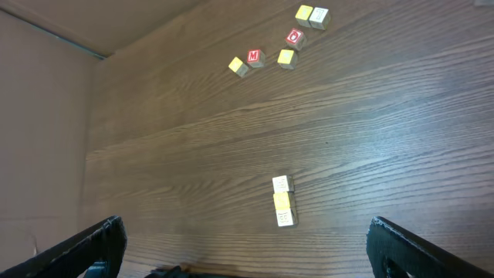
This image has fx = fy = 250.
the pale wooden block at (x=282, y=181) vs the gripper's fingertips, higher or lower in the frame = Higher.
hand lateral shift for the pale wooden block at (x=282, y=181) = Right by 6.9 cm.
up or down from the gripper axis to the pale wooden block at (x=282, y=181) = Down.
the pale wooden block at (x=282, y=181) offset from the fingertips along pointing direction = 33.0 cm.
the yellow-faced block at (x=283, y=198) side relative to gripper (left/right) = Right.
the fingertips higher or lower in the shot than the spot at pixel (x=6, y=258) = Higher.
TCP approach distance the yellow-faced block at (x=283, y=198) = 31.1 cm.
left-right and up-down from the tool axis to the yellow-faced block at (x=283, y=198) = Right by 7.1 cm and down by 22.8 cm.
